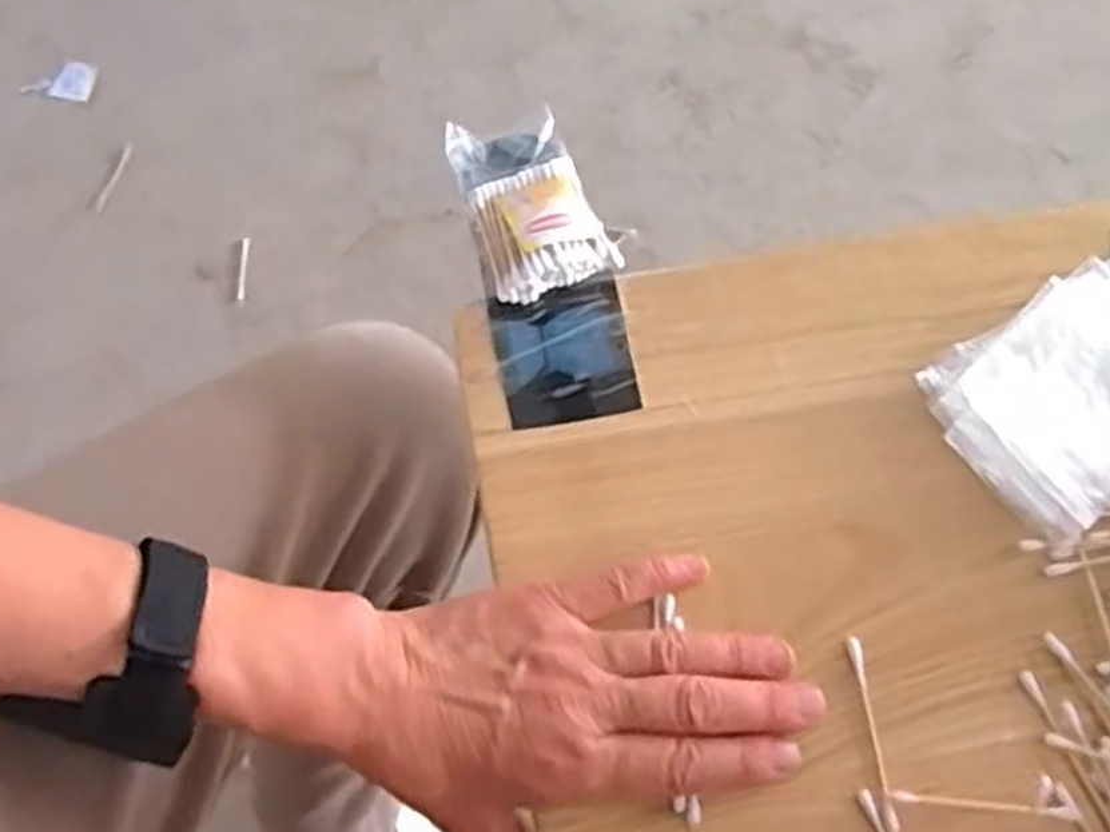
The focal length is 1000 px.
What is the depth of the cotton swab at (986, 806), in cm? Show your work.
Endpoints: (892, 794), (1079, 812)
True size ≈ 7.3 cm
Size in pixels = √((1079 - 892)² + (812 - 794)²) = 188 px
Depth = focal length · true size / size in pixels = 1000 · 7.3 / 188 = 38.8 cm
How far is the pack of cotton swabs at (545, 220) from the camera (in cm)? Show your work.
Endpoints: (459, 125), (511, 307)
True size ≈ 9.6 cm
Size in pixels = √((511 - 459)² + (307 - 125)²) = 189 px
Depth = focal length · true size / size in pixels = 1000 · 9.6 / 189 = 50.8 cm
